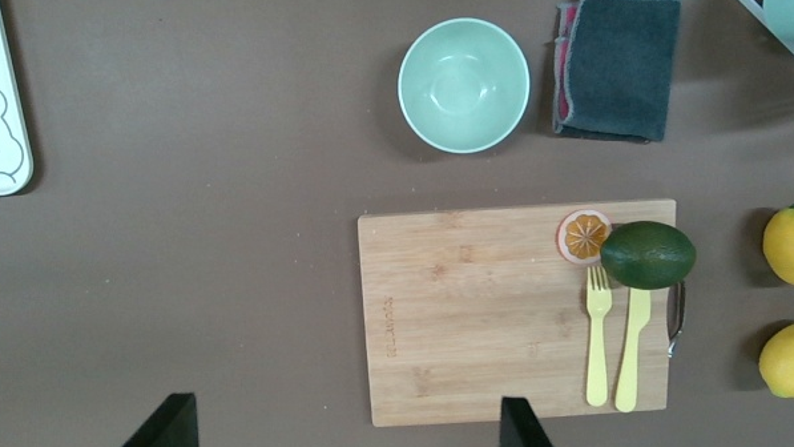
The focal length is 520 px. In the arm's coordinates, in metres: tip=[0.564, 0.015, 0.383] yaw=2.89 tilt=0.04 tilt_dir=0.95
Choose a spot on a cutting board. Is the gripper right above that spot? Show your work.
Cutting board: pixel (478, 318)
Going straight down, the gripper lands at: (379, 224)
Gap right in the image ≈ 0.104 m
Gap up in the image ≈ -0.103 m
Image right, in the arm's axes = (cos(yaw), sin(yaw)) = (cos(2.89), sin(2.89)) = (-0.969, 0.249)
Image up, in the arm's axes = (-sin(yaw), cos(yaw)) = (-0.249, -0.969)
Move = gap right * image right + gap up * image up = 0.104 * (-0.969, 0.249) + (-0.103) * (-0.249, -0.969) = (-0.075, 0.126) m
Goal = tip + move = (0.564, 0.015) + (-0.075, 0.126) = (0.489, 0.141) m
Distance to move = sqrt((-0.075)^2 + 0.126^2) = 0.147 m
Lined up (within 0.02 m)? 0.147 >= 0.02, so no
